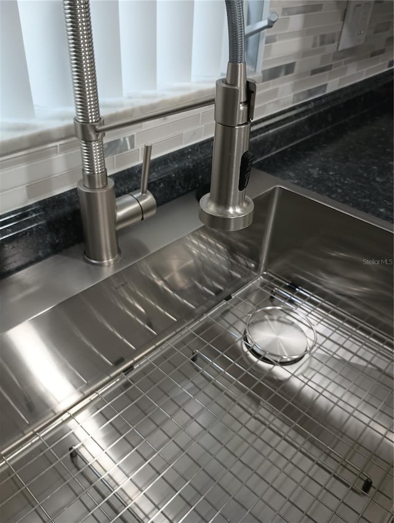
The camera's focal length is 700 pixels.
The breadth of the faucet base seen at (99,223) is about 0.05 m.
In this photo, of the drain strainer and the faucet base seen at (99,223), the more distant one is the drain strainer.
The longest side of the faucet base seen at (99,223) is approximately 0.10 m.
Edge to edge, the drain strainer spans 0.11 m.
